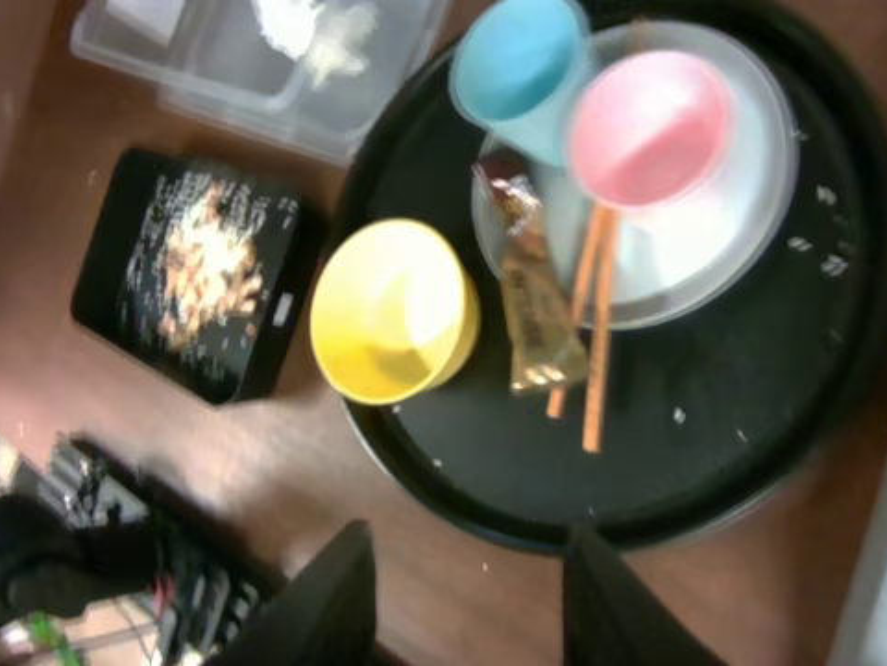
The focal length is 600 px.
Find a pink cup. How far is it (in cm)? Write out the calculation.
Position in the image: (651, 123)
Endpoints: (570, 130), (729, 130)
Span in the image = 729 − 570 = 159 px
Actual span ≈ 7.3 cm
Distance = focal length × actual span ÷ span in the image = 600 × 7.3 ÷ 159 = 27.5 cm
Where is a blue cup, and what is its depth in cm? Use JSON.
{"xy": [523, 65], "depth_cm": 35.0}
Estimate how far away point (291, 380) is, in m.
0.490
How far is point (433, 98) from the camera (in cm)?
45.3
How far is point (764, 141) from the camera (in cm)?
32.8
